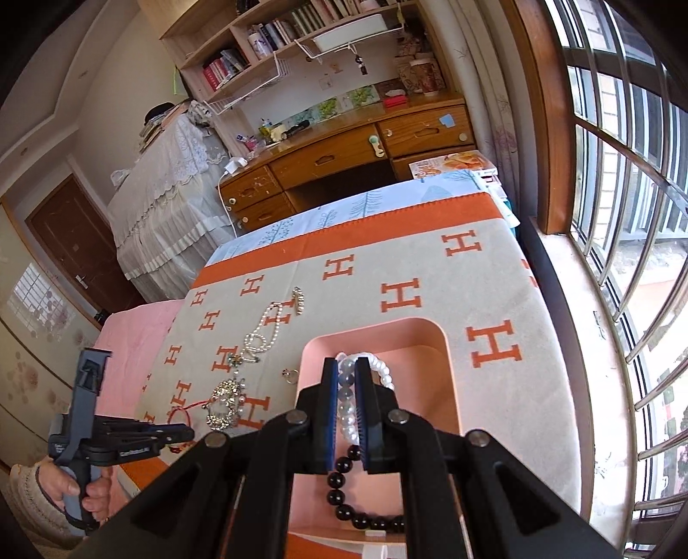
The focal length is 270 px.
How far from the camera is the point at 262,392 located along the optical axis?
0.286 meters

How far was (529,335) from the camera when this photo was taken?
0.653 ft

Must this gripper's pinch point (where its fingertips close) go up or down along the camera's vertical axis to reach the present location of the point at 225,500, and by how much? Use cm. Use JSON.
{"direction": "down", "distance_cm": 1.9}

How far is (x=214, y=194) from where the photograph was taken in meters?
1.236

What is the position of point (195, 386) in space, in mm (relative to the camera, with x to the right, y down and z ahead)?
(-228, 139, 340)

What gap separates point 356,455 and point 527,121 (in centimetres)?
91.0

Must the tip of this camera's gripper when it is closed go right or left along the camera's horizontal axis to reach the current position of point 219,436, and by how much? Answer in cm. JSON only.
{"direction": "left", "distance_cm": 4.0}

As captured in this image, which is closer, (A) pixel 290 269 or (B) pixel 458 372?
(B) pixel 458 372

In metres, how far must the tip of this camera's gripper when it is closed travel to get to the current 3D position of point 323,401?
0.043

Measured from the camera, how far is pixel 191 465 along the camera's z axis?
0.176 feet

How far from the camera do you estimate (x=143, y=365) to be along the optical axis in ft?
2.352

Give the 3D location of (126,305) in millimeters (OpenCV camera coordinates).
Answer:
(-2655, 118, 2376)

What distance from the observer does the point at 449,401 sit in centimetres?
18.9

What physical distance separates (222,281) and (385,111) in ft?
2.734

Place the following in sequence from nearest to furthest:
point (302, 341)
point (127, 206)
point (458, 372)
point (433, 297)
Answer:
1. point (458, 372)
2. point (433, 297)
3. point (302, 341)
4. point (127, 206)

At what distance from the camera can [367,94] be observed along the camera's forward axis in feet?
3.630

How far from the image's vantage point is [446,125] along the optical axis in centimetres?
73.3

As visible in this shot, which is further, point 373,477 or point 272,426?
point 373,477

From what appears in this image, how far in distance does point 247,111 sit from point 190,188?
0.609 metres

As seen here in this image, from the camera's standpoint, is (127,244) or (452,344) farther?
(127,244)

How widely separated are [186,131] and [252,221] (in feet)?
2.205

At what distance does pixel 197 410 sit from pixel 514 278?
43.9 cm

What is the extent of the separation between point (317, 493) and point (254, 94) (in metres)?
1.574

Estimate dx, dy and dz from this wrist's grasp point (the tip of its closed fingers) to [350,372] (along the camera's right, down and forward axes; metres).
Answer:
(0.002, 0.002, 0.001)

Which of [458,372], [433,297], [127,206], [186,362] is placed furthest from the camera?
[127,206]

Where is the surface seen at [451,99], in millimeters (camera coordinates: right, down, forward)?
(361, -667, 655)

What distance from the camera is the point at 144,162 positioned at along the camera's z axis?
3.943ft
